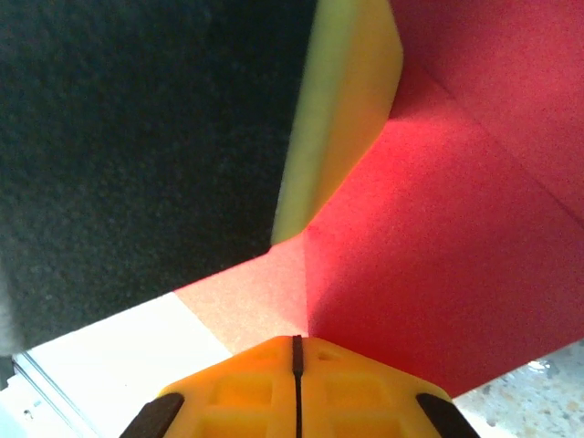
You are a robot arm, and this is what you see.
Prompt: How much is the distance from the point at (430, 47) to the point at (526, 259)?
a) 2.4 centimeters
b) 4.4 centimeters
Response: b)

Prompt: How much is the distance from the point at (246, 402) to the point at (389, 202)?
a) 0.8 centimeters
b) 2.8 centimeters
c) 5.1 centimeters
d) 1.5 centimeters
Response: c)

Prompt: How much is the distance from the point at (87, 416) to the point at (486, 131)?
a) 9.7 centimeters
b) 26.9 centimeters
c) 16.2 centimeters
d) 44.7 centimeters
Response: b)

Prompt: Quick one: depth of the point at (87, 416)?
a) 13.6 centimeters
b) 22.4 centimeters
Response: b)

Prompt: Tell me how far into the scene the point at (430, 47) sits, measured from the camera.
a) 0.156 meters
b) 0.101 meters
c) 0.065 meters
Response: c)

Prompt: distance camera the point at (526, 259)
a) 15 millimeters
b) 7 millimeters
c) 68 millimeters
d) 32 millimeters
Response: c)

